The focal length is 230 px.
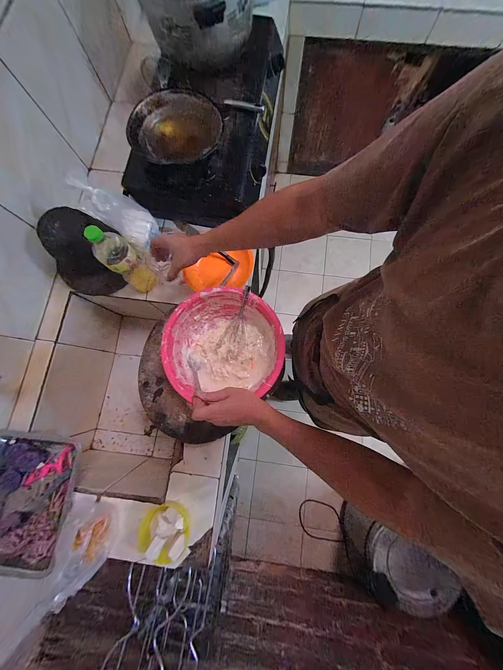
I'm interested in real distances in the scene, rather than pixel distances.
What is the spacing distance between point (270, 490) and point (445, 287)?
4.843ft

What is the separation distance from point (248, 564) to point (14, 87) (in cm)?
190.2

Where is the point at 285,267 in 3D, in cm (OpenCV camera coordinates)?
(22.2, -43.8, 147.8)

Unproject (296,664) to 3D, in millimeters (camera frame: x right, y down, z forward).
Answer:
(156, 1143, 788)

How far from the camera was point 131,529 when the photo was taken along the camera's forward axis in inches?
22.04

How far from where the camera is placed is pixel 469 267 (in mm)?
173

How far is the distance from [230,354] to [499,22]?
1624mm

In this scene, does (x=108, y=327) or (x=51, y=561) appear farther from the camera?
(x=108, y=327)

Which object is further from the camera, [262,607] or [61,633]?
[262,607]

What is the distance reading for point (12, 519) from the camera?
0.560 m

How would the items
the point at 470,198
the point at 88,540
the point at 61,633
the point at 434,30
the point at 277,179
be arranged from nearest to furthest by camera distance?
the point at 470,198
the point at 88,540
the point at 61,633
the point at 434,30
the point at 277,179

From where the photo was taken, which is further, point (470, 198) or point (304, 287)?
point (304, 287)

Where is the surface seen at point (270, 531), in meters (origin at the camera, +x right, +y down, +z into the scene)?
(0.103, 1.053, 1.218)

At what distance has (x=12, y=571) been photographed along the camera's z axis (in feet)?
1.698

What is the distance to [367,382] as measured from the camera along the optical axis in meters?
0.277

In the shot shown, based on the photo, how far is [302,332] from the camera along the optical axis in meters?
0.539

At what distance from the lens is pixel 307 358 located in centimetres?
46.8

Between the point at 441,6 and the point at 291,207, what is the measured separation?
4.250 feet

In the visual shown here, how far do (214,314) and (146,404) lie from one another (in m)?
0.284

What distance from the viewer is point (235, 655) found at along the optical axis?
0.783 m

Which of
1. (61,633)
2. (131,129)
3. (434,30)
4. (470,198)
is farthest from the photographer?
(434,30)

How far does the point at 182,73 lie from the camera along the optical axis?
0.677 m

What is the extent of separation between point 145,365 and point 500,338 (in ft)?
2.067
